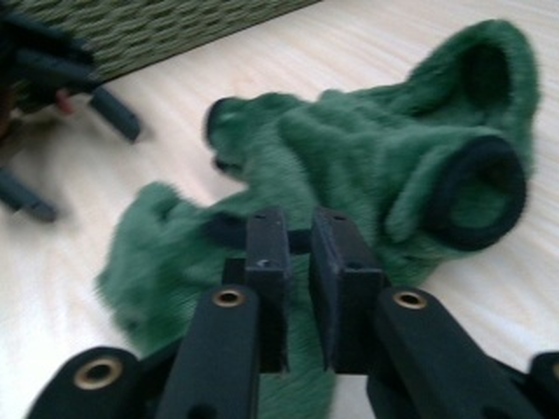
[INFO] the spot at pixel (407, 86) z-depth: 24.3 centimetres
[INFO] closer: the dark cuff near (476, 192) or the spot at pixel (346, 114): the dark cuff near (476, 192)
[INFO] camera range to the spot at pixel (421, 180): 15.7 centimetres
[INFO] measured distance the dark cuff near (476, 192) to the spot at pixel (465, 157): 2.1 centimetres
